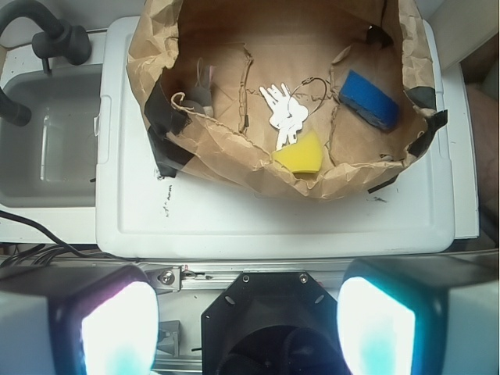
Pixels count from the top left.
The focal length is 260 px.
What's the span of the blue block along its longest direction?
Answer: 6.9cm
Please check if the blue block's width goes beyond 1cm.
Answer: Yes
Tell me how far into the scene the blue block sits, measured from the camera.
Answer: 26.7cm
